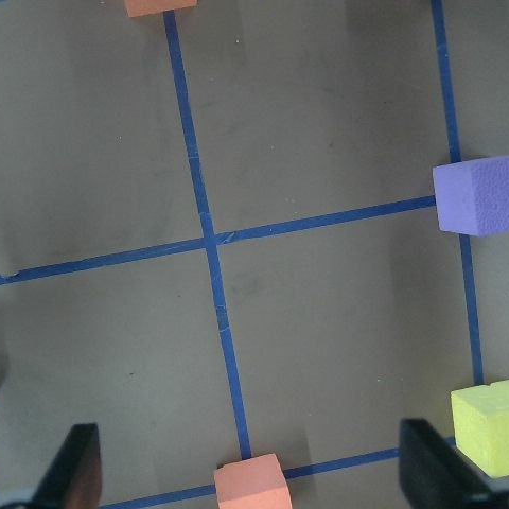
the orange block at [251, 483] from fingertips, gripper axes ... Right 0.024 m, down 0.168 m and forward 0.259 m
